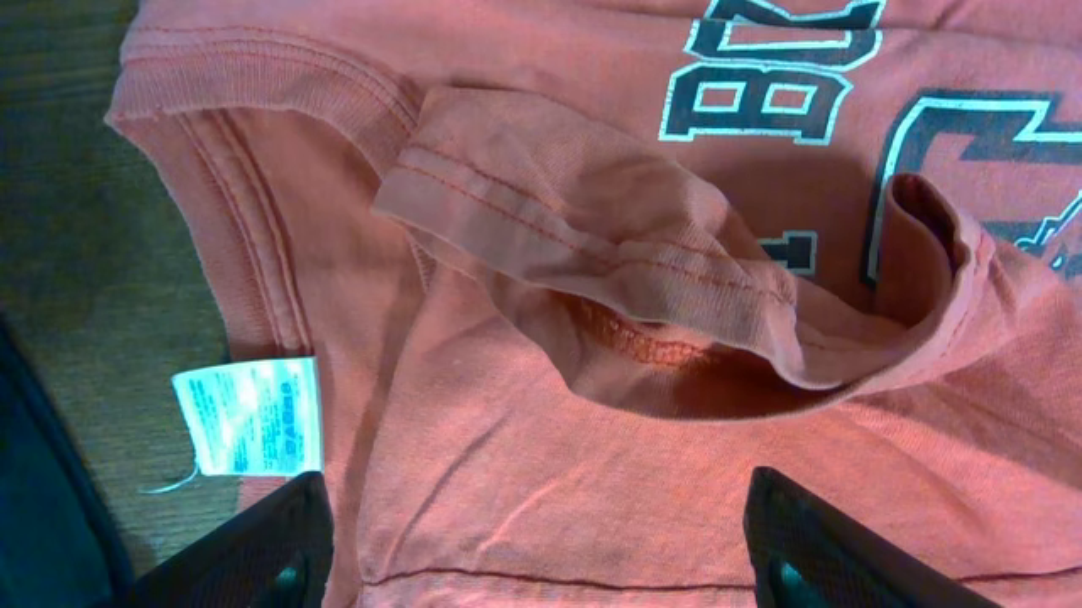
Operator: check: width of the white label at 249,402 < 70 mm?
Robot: yes
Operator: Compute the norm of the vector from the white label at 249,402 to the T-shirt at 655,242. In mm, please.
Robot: 117 mm
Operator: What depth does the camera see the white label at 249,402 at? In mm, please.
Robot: 149 mm
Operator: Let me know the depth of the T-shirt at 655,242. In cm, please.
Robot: 10.9 cm
